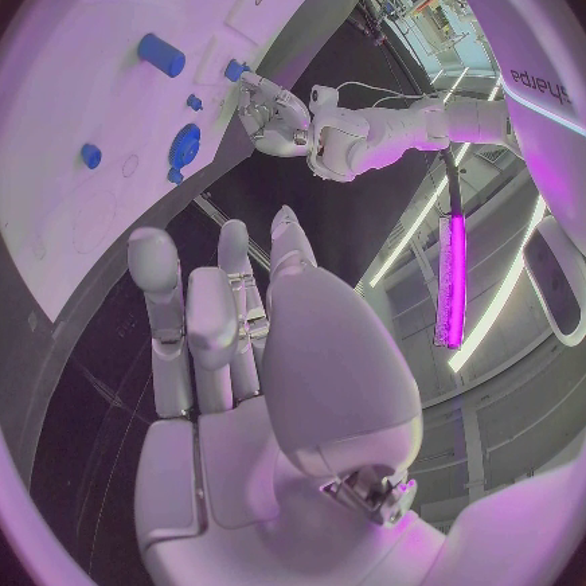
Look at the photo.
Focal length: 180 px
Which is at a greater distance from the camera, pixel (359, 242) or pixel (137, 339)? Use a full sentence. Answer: Seen from the camera, of pixel (359, 242) and pixel (137, 339) the further one is pixel (359, 242).
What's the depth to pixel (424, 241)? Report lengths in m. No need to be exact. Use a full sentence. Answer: In this image, the depth of pixel (424, 241) is roughly 2.5 m.
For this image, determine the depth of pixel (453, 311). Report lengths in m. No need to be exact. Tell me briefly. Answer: The range from the camera to pixel (453, 311) is 0.5 m.
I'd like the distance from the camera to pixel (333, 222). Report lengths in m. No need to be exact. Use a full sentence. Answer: From the viewpoint of this photo, pixel (333, 222) is 1.2 m away.
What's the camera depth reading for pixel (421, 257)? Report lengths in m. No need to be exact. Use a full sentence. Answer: The distance between the camera and pixel (421, 257) comes out to 2.2 m.
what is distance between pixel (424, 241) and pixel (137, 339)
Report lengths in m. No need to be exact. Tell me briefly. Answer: Between pixel (424, 241) and pixel (137, 339), the distance is 3.6 m.
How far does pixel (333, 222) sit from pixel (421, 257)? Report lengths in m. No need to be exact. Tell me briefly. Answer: Pixel (421, 257) and pixel (333, 222) are 1.8 m apart.
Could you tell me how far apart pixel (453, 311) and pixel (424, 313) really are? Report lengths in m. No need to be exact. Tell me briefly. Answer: Between pixel (453, 311) and pixel (424, 313), the distance is 2.7 m.
